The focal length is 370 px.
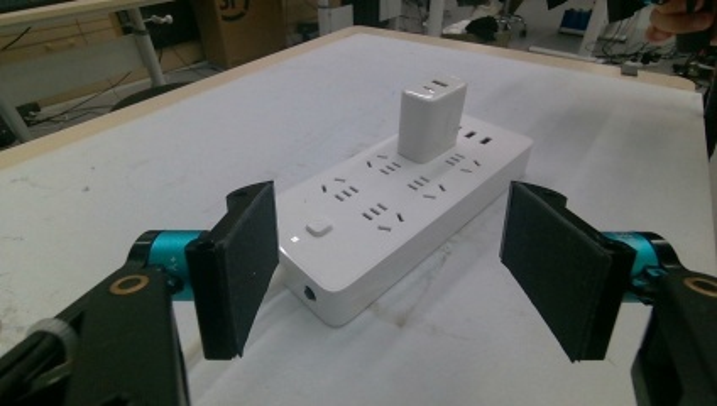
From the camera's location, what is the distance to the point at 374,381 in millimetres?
173

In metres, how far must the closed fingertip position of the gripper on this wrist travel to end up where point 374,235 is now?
0.098

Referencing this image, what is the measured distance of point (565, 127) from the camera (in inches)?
14.68

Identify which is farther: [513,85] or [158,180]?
[513,85]

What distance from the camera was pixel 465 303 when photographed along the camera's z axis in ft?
0.678

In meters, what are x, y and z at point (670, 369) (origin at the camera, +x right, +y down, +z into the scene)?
(0.055, 0.030, 0.065)

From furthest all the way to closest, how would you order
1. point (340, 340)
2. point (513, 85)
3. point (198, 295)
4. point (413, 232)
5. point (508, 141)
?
point (513, 85), point (508, 141), point (413, 232), point (340, 340), point (198, 295)

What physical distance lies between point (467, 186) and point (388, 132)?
5.61 inches

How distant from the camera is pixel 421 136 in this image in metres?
0.253

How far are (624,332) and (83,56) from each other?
1.967 meters

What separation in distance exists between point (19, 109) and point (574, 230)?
257.0cm

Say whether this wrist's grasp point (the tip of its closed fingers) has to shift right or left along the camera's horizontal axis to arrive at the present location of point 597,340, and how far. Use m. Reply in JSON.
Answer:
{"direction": "right", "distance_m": 0.039}

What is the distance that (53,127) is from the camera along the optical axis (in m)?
1.827

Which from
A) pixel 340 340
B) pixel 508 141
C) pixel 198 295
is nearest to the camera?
pixel 198 295

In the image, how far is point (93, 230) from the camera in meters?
0.257

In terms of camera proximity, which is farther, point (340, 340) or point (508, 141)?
point (508, 141)

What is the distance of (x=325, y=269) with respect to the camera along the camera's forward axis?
18.8 cm

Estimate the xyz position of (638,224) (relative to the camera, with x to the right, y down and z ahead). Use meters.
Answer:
(0.198, 0.015, 0.258)

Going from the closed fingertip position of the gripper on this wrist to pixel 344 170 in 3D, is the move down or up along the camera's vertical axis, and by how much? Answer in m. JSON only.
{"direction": "up", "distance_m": 0.025}

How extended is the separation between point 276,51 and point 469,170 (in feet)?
9.577

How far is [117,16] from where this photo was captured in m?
1.953

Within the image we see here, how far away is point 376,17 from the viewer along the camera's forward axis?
1.518 meters

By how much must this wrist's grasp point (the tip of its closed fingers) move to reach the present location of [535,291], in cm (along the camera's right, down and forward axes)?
(3.6, 2.1, -1.8)

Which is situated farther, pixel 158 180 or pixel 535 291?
pixel 158 180

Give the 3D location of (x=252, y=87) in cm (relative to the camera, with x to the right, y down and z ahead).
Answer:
(-13.5, -14.7, 46.5)

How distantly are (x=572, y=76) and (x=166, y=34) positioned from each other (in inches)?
101.82

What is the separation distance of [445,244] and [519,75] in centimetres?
35.6
